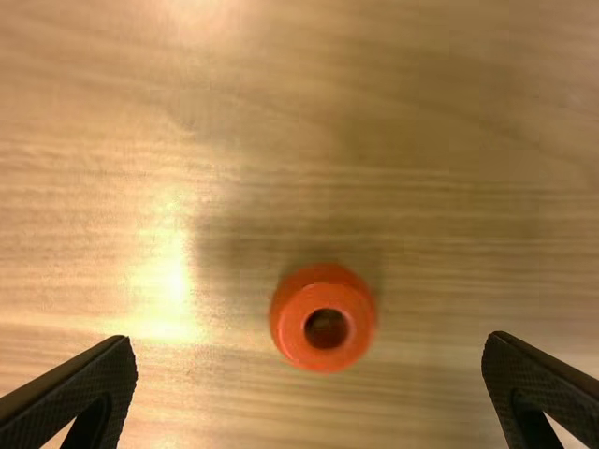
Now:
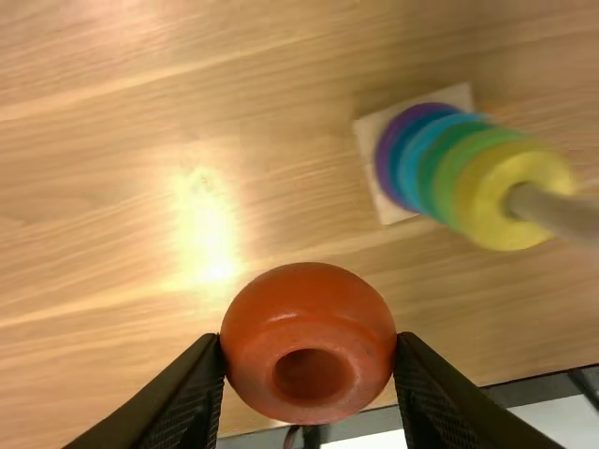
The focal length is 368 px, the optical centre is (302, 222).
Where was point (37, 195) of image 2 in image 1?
[251, 93]
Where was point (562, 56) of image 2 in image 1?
out of view
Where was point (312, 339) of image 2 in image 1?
moved
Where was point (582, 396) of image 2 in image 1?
out of view
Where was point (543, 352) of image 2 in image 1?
out of view
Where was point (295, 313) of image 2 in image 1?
moved
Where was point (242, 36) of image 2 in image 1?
out of view
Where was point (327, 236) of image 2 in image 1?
out of view
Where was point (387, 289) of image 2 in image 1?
out of view
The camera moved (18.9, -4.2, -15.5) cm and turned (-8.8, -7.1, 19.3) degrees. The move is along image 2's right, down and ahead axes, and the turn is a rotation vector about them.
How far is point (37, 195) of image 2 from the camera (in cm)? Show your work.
Same point in image 1: (251, 93)
Lens distortion: small
With the camera's turn undone = (251, 93) rotated by (8.8, 7.1, -19.3) degrees = (243, 48)
Disparity in x = 243 - 37 = 206 px
Pixels from centre = 243 - 302 = -59 px
Depth = (focal length · move right - pixels from centre · move ahead) / disparity = (368 · 18.9 - (-59) · (-15.5)) / 206 = (6955.2 - 914.5) / 206 = 6040.7 / 206 = 29.3 cm
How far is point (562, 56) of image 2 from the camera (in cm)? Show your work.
Same point in image 1: out of view, so can't triangulate
Depth ≈ 26.6 cm
